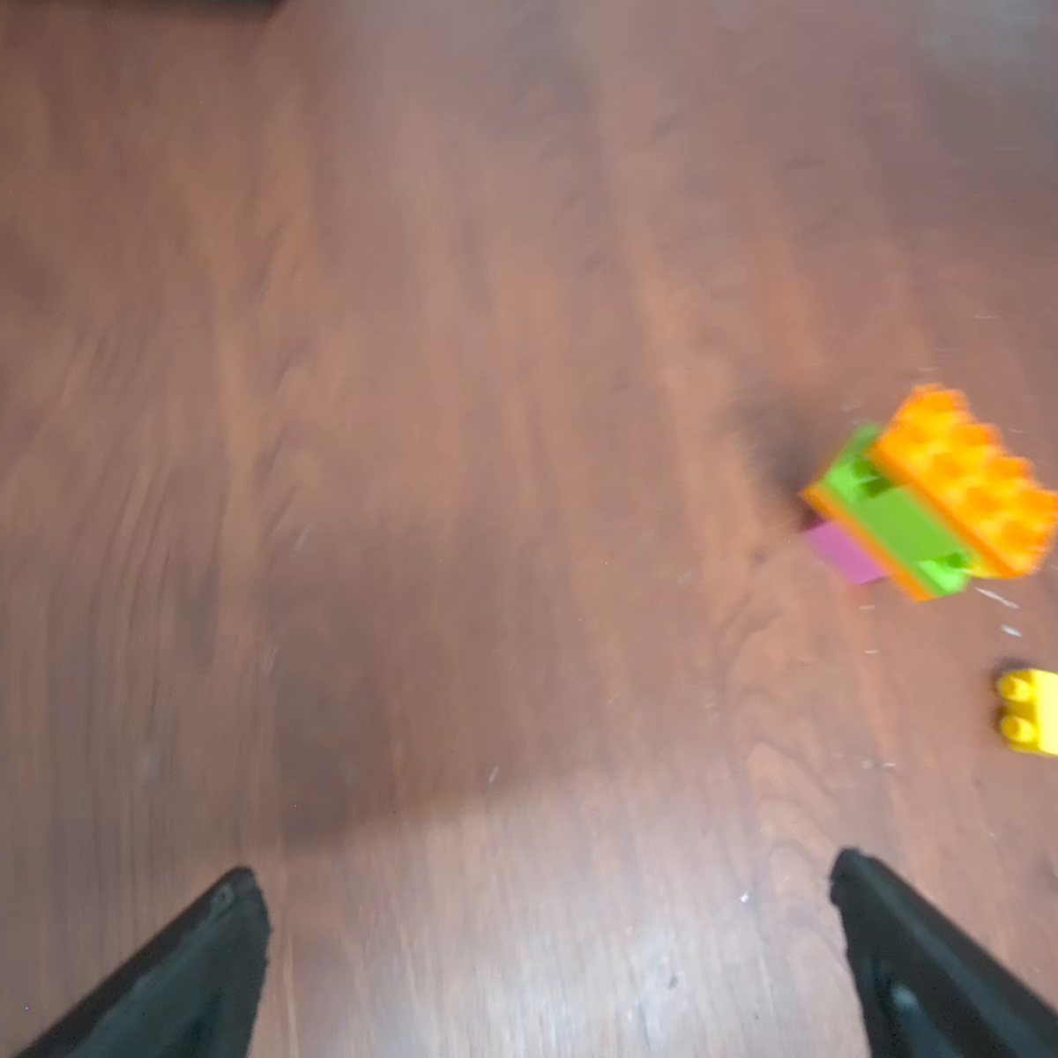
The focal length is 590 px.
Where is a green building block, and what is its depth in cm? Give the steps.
Location: (856, 497)
Edge pixels: (836, 458), (970, 577)
Apparent size = sqrt((970 - 836)^2 + (577 - 458)^2) = 179 px
Actual size: about 7.1 cm
Depth = focal length * actual size / apparent size = 590 * 7.1 / 179 = 23.4 cm
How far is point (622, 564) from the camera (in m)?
0.253
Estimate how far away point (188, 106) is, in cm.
27.8
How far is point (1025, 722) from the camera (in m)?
0.259
